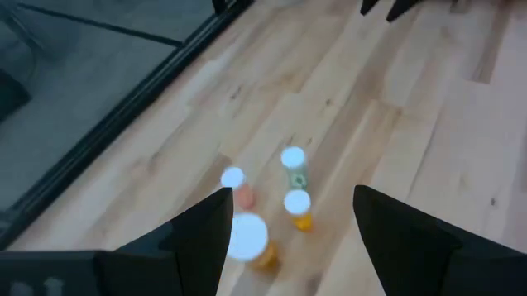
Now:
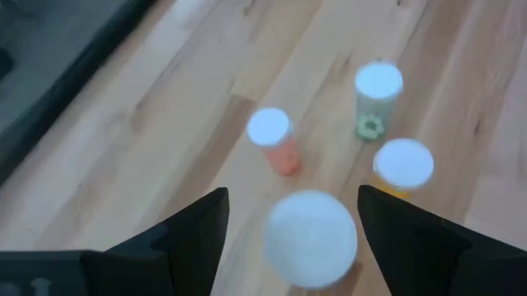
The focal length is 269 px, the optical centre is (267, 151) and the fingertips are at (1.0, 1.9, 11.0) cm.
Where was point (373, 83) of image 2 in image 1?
[290, 159]
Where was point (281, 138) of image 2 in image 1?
[240, 184]
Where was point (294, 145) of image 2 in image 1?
[251, 190]
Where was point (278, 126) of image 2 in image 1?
[237, 178]
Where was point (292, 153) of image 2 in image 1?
[248, 194]
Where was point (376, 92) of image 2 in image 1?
[291, 164]
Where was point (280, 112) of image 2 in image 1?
[239, 170]
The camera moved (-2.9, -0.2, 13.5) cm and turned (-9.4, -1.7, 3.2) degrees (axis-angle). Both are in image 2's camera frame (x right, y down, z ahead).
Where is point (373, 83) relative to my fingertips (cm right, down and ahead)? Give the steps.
In image 1: (290, 159)
Lens distortion: small
With the camera's turn undone = (290, 159) rotated by (9.4, 1.7, -3.2) degrees = (297, 113)
Shift in x = 297 - 373 = -76 px
Pixels from centre = 297 - 267 = 30 px
Depth = (focal length * move right - pixels from centre * move ahead) / shift = (269 * (-2.9) - 30 * 13.5) / (-76) = (-780.1 - 405) / (-76) = -1185.1 / (-76) = 15.6 cm
Right of the camera = (x - centre x) * depth / focal length = (373 - 267) * 15.6 / 269 = 6.1 cm
Down from the camera = (y - centre y) * depth / focal length = (83 - 151) * 15.6 / 269 = -3.9 cm
Offset = (right, down, depth) - fingertips = (6.1, -3.9, 15.6) - (1.0, 1.9, 11.0) = (5.1, -5.8, 4.6) cm
Would closing now pinch that exact spot? no
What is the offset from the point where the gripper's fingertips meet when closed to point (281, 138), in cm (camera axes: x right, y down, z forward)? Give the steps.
In image 1: (240, 184)
Lens distortion: small
With the camera's turn undone = (240, 184) rotated by (9.4, 1.7, -3.2) degrees = (249, 141)
Shift in x = 249 - 281 = -32 px
Pixels from centre = 249 - 267 = -18 px
Depth = (focal length * move right - pixels from centre * move ahead) / shift = (269 * (-2.9) - (-18) * 13.5) / (-32) = (-780.1 - (-243)) / (-32) = -537.1 / (-32) = 16.8 cm
Right of the camera = (x - centre x) * depth / focal length = (281 - 267) * 16.8 / 269 = 0.9 cm
Down from the camera = (y - centre y) * depth / focal length = (138 - 151) * 16.8 / 269 = -0.8 cm
Offset = (right, down, depth) - fingertips = (0.9, -0.8, 16.8) - (1.0, 1.9, 11.0) = (-0.1, -2.7, 5.8) cm
Would closing now pinch that exact spot? no
